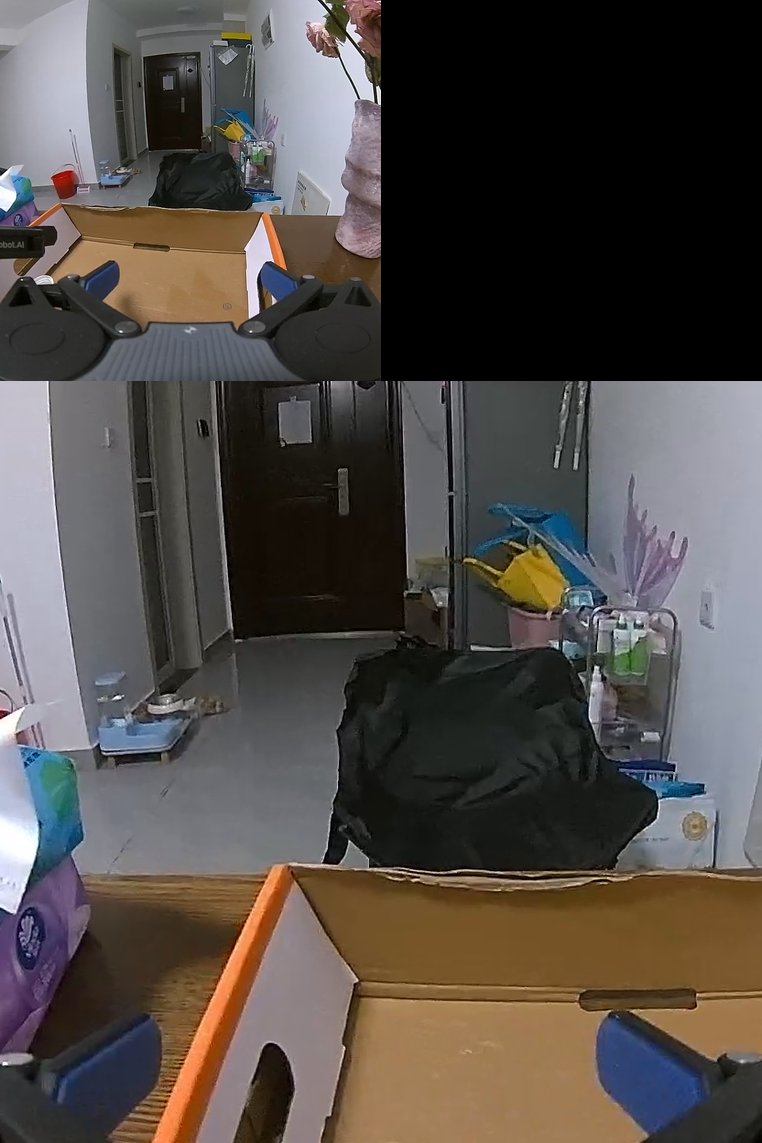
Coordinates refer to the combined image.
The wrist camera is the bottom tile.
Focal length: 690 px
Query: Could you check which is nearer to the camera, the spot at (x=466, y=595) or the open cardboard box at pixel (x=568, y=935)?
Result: the open cardboard box at pixel (x=568, y=935)
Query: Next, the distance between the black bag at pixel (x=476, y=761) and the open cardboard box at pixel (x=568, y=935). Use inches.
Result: about 41.6 in
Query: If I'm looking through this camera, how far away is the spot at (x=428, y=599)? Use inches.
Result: about 153.6 in
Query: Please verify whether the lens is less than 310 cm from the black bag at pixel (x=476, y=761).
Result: yes
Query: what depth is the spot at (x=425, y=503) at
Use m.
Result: about 4.199 m
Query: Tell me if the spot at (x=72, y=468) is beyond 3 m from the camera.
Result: no
